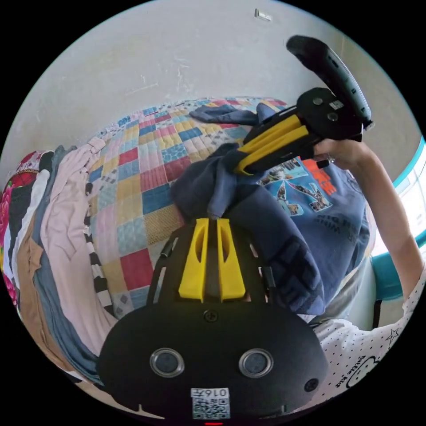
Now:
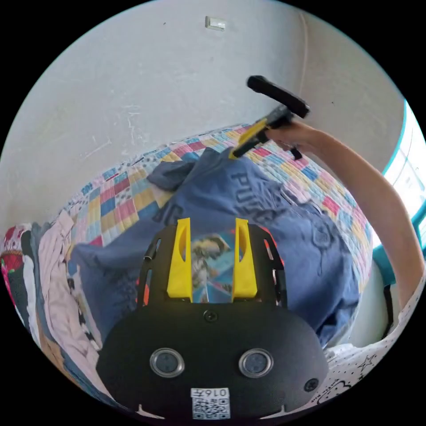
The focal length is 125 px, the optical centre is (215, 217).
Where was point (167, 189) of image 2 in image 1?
[209, 120]
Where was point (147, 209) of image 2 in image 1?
[188, 132]
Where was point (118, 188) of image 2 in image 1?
[158, 119]
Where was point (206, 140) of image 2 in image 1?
[241, 101]
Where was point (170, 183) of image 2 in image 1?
[211, 118]
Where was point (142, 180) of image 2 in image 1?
[183, 115]
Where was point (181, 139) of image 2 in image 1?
[220, 96]
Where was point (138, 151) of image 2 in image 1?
[180, 97]
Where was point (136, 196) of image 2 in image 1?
[177, 124]
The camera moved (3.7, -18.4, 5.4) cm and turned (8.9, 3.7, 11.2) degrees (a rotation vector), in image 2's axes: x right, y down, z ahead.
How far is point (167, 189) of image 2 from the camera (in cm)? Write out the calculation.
Match in image 1: (209, 120)
Lens distortion: too large to triangulate
Estimated depth ~ 37.4 cm
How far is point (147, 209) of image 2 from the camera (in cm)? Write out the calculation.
Match in image 1: (188, 132)
Lens distortion: too large to triangulate
Estimated depth ~ 33.8 cm
